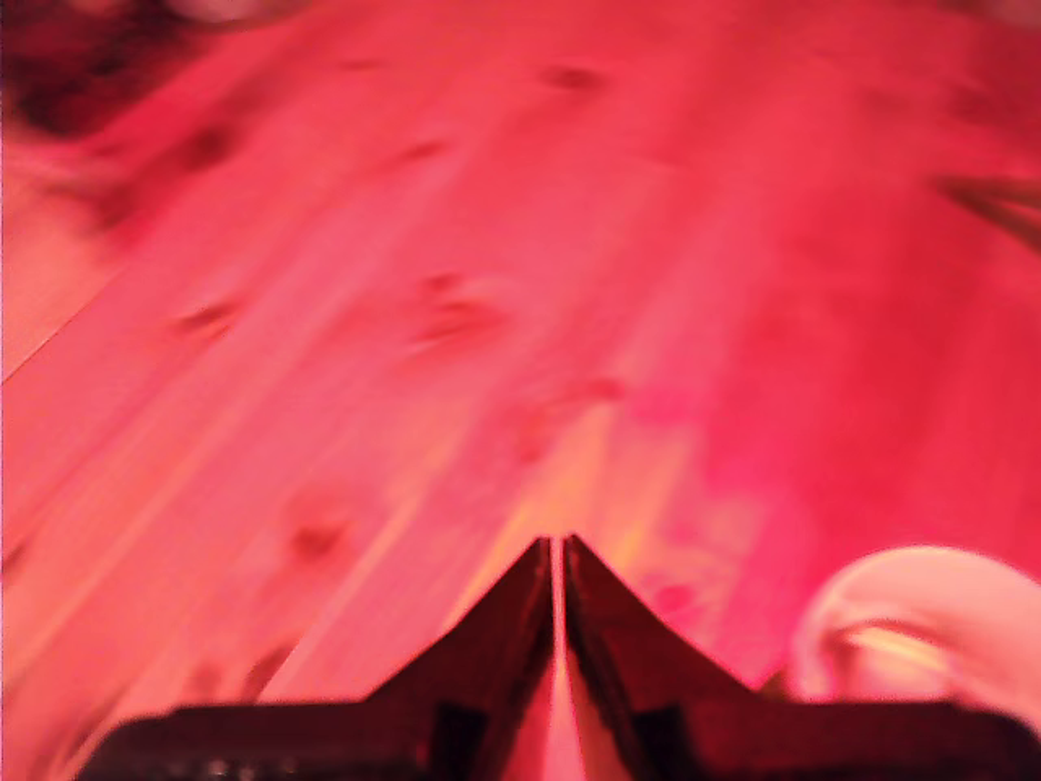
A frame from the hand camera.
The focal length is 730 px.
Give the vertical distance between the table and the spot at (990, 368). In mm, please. 0
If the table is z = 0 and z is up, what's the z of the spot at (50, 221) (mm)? 47
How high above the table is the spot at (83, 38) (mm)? 43
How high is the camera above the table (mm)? 298
